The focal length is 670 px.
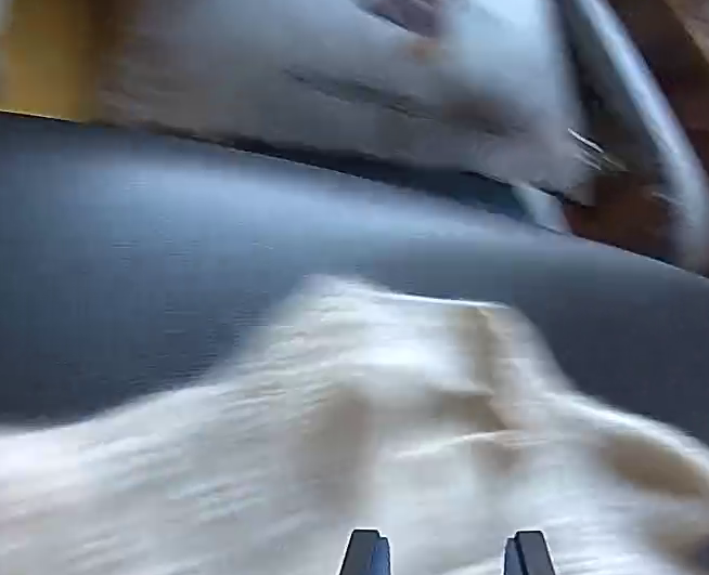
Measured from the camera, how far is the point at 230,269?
23.4 centimetres

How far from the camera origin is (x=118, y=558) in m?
0.160

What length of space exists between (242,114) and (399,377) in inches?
14.10

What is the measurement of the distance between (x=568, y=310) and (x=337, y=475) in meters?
0.181

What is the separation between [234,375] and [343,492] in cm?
5.1

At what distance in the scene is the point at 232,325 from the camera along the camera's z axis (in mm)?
223

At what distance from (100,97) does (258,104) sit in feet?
0.429

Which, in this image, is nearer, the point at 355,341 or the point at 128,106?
the point at 355,341

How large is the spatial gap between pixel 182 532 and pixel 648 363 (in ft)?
0.936

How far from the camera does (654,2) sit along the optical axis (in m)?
1.231

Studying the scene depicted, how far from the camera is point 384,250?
28.0cm

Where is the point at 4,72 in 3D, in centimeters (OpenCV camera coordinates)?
(-26.3, -16.5, 43.1)

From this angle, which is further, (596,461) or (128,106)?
(128,106)

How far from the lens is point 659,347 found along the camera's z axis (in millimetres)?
373

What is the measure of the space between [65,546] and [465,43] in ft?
1.864

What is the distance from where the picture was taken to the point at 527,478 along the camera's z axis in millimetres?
247

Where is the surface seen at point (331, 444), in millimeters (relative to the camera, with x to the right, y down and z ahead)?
(-8, 51, 212)

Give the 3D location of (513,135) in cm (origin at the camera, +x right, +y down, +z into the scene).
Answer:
(16.1, -16.0, 66.9)

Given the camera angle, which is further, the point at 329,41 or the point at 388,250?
the point at 329,41

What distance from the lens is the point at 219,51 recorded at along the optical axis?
19.47 inches

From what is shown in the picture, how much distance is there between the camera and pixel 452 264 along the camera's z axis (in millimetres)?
302
